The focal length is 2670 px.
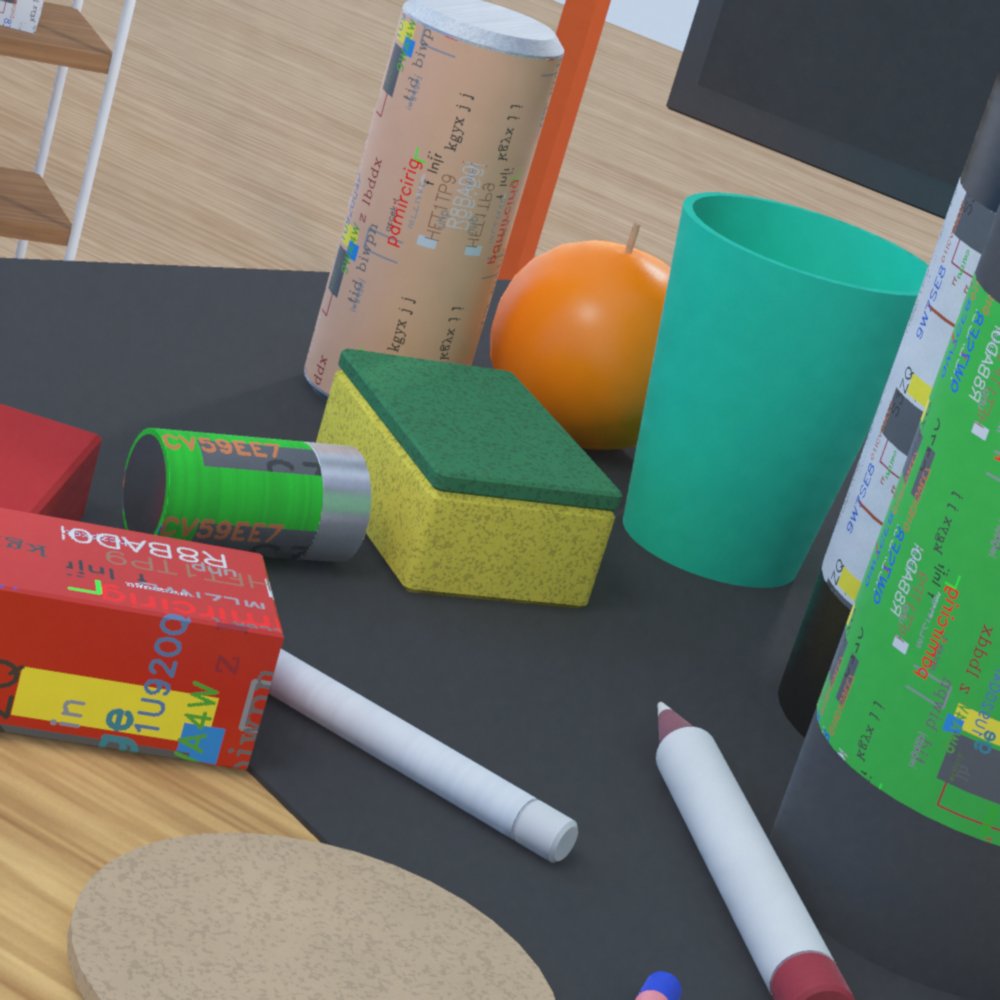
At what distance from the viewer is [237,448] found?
0.726m

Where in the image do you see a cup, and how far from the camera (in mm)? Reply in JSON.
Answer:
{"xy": [762, 383], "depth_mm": 796}

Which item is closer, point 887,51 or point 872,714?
point 872,714

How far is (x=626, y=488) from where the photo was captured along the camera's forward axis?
882 millimetres

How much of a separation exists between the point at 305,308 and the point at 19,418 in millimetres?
253

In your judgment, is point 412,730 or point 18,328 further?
point 18,328

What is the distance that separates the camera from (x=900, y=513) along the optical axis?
0.623m

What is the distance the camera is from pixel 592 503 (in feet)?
2.490

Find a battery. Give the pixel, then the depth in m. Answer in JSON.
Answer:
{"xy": [248, 493], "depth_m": 0.721}

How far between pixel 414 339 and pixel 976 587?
29.9 centimetres

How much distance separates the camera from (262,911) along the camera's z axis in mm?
565

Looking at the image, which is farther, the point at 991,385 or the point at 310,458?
the point at 310,458

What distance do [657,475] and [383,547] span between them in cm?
10.4

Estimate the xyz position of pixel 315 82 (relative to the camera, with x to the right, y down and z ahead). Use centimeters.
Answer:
(-30.9, -70.0, 447.7)

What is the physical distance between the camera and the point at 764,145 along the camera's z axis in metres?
0.912

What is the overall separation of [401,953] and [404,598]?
0.195 metres

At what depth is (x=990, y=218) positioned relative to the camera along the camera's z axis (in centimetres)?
68.4

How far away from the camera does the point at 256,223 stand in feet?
11.906

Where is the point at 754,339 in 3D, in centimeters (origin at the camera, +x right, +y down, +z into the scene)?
(7.5, -4.8, 79.2)
